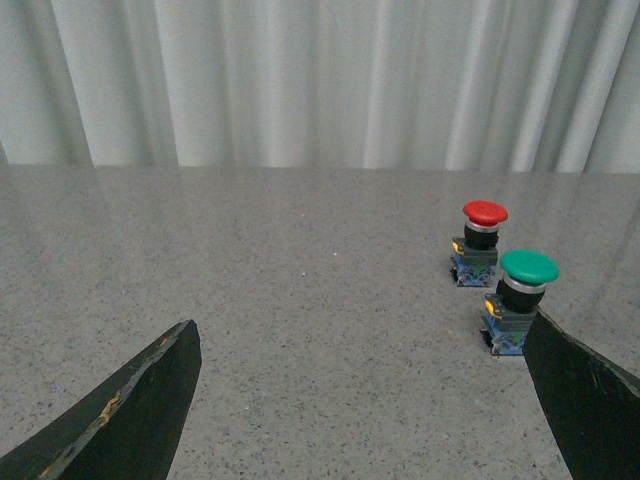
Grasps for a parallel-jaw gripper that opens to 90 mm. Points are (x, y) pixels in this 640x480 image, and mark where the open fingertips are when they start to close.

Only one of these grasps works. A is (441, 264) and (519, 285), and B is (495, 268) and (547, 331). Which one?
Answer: B

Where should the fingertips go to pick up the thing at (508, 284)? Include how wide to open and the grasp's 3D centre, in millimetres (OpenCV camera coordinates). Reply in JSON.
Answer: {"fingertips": [[477, 284], [564, 310]], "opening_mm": 60, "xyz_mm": [145, 37, 289]}

